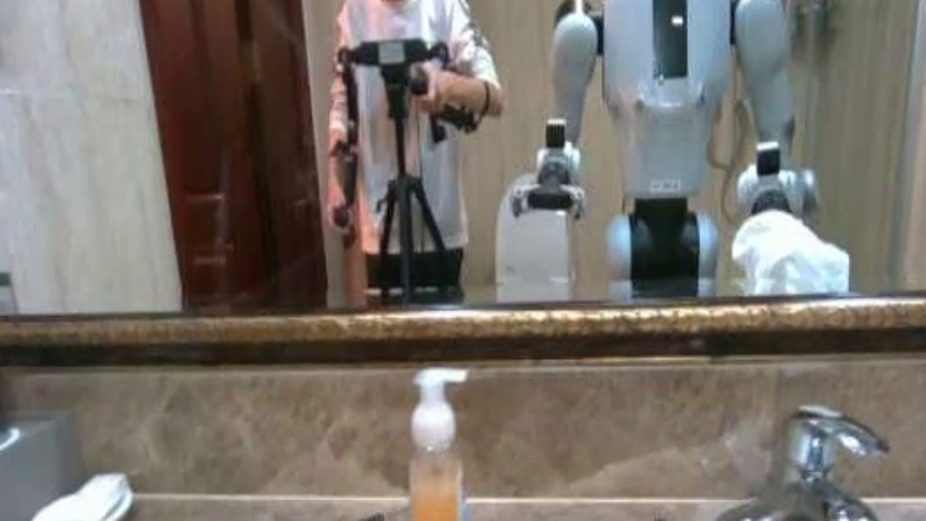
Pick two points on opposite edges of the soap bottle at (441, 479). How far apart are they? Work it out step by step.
Actual span: about 4.8 cm
Opposite edges: (409, 479), (462, 479)
Apparent span = 462 - 409 = 53 px
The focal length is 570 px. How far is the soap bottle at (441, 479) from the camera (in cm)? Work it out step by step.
Depth = focal length * actual span / apparent span = 570 * 4.8 / 53 = 51.6 cm
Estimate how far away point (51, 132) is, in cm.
93.6
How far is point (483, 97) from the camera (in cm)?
149.9
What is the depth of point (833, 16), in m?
2.432
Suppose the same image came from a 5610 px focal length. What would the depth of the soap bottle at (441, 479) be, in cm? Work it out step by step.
Depth = focal length * actual span / apparent span = 5610 * 4.8 / 53 = 508.1 cm
